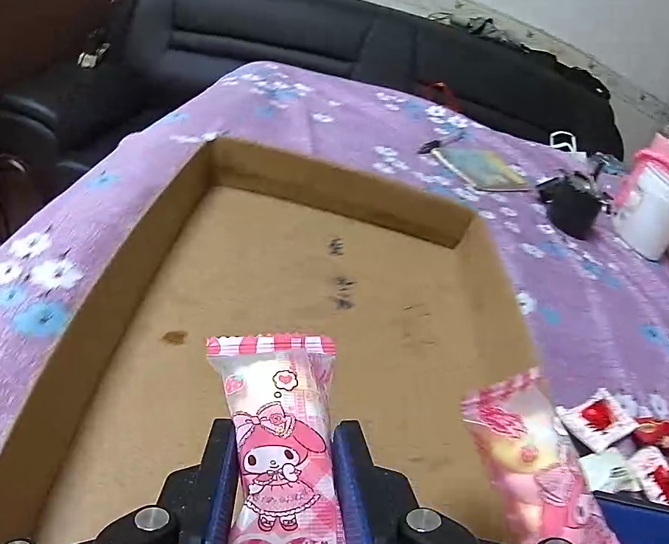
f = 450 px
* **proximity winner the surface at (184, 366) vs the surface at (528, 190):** the surface at (184, 366)
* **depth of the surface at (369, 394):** 211 mm
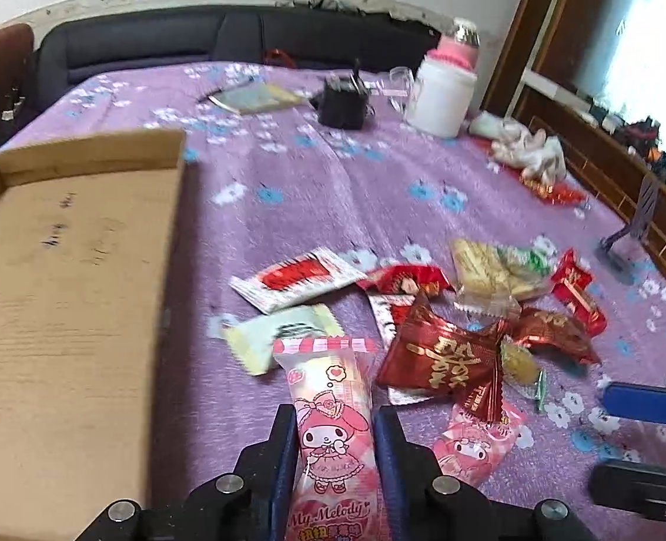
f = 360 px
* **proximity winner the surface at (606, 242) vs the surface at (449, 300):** the surface at (449, 300)
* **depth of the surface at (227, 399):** 157 mm
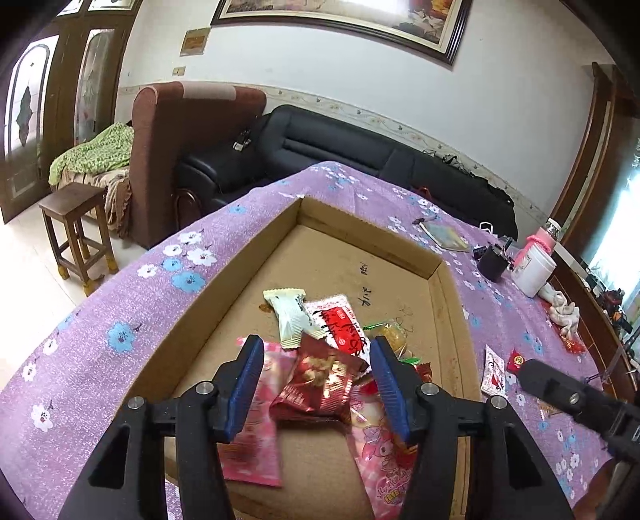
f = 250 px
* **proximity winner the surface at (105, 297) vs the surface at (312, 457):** the surface at (312, 457)
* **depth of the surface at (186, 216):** 1177 mm
